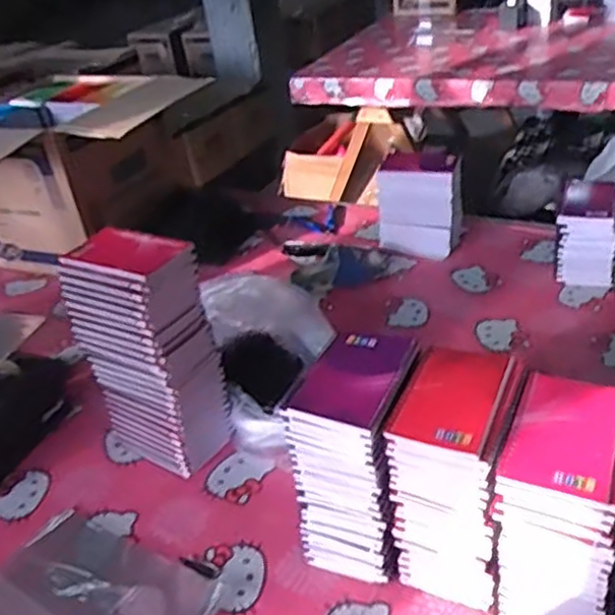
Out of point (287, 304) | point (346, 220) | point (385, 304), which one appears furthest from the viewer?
point (346, 220)

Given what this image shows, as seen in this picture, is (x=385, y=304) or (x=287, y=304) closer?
(x=287, y=304)

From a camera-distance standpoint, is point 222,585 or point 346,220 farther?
point 346,220

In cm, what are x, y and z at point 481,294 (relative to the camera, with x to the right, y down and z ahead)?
(29.2, -2.2, 115.5)

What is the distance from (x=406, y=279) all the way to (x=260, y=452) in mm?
473

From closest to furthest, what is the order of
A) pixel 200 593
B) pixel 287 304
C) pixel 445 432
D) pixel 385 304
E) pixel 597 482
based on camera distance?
1. pixel 597 482
2. pixel 445 432
3. pixel 200 593
4. pixel 287 304
5. pixel 385 304

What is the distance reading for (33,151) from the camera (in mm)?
1216

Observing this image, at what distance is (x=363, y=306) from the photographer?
1.173 meters

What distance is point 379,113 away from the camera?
268.1 cm

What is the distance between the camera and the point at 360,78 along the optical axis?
2516 mm

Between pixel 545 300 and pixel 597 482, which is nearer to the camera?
pixel 597 482

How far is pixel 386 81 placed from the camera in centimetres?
238.4

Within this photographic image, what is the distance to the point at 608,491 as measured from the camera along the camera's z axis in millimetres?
517

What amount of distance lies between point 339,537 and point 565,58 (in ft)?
7.082

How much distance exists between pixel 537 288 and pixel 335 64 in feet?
6.117

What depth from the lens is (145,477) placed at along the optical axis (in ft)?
2.933

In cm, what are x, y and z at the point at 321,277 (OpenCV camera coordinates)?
(2.5, -5.3, 120.8)

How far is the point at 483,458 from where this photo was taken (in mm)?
564

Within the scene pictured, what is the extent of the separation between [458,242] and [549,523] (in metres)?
0.827

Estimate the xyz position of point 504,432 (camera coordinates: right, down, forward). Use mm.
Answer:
(167, 106, 585)

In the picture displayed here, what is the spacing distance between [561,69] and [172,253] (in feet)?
6.521

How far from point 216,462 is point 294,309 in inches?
9.96

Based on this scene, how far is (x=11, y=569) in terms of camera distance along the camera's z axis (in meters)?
0.797
